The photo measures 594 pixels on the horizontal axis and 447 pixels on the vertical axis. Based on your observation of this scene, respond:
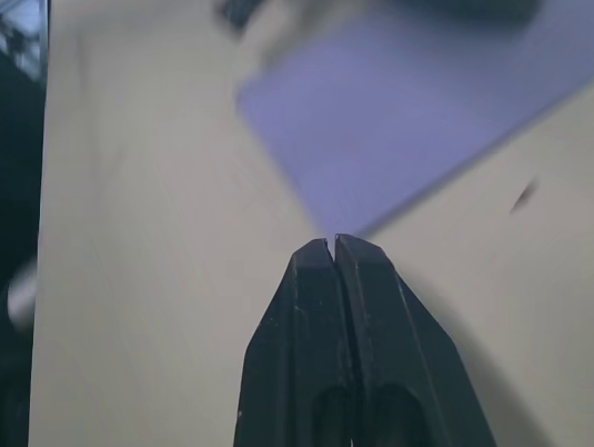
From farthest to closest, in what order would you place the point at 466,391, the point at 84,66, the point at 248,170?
the point at 84,66 → the point at 248,170 → the point at 466,391

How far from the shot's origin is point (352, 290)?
0.240ft

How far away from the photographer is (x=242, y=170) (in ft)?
0.485

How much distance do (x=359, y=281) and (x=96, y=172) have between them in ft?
0.500

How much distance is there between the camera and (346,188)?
0.121 metres

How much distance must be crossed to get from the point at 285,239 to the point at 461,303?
5.0 cm

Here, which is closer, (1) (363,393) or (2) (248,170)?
(1) (363,393)

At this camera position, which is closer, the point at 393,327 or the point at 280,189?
the point at 393,327

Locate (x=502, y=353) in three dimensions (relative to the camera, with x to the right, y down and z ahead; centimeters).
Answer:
(4.3, 2.7, 9.2)

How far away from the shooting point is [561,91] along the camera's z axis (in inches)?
4.42

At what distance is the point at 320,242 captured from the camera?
0.298 ft

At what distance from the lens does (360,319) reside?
0.223 ft

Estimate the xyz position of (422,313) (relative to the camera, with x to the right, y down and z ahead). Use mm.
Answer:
(20, 14, 70)

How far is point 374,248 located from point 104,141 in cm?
15.5

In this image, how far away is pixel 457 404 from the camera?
59mm

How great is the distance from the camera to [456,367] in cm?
6.3

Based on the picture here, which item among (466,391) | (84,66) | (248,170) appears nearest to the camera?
(466,391)

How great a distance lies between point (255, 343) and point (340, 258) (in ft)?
0.081

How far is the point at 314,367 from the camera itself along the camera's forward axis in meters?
0.063

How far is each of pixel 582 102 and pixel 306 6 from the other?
10.9cm

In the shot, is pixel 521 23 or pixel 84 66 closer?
pixel 521 23

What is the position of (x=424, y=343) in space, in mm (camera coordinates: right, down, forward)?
(19, 18, 65)
